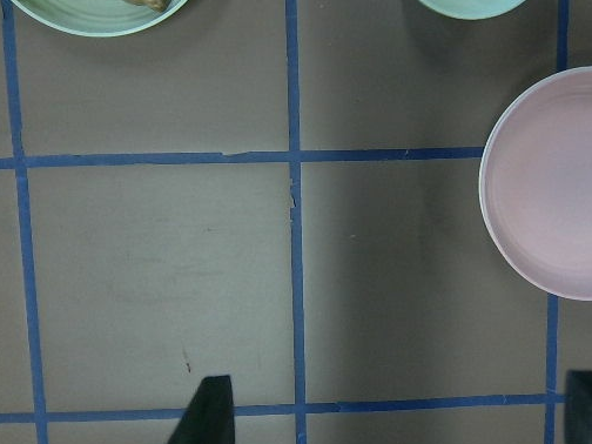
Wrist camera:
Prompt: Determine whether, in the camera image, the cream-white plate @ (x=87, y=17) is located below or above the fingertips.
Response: above

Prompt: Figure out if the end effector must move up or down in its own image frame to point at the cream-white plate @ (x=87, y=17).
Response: up

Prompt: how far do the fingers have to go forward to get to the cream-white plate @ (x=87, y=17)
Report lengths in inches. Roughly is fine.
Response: 12

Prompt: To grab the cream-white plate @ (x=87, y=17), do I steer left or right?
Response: left

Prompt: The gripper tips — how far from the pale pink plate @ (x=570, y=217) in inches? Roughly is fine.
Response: 15

